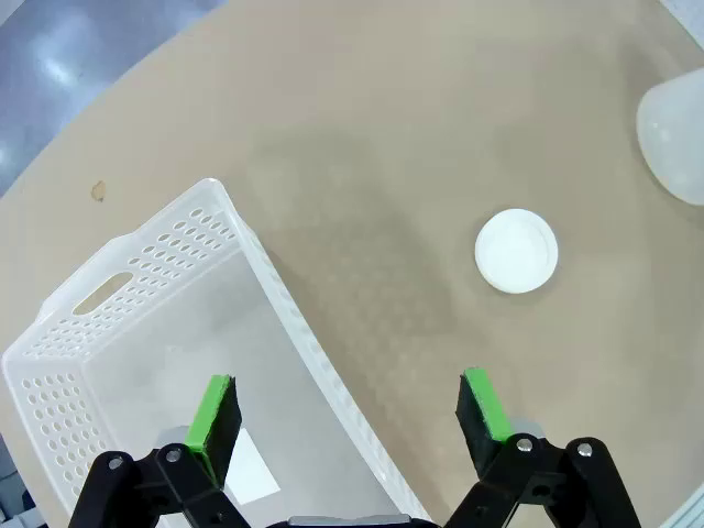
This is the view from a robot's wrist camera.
Operator: Estimate the camera's range to the table at (385,132).
Robot: The distance from the camera to the table at (385,132) comes out to 27.0 cm.
Operator: Which is nearer in depth, the spot at pixel (57,19) or the spot at pixel (579,56)?
Robot: When the spot at pixel (57,19) and the spot at pixel (579,56) are compared by distance to the camera, the closer is the spot at pixel (579,56).
Operator: Depth reading at the spot at pixel (112,249)?
Robot: The spot at pixel (112,249) sits 19.0 cm from the camera.
Operator: How far is the spot at pixel (579,56) from the table at (385,132)?
Robot: The spot at pixel (579,56) and the table at (385,132) are 18.9 cm apart.
Operator: How far is the spot at pixel (666,210) from where the picture was taken?
Robot: From the viewpoint of this photo, the spot at pixel (666,210) is 24.0 cm away.
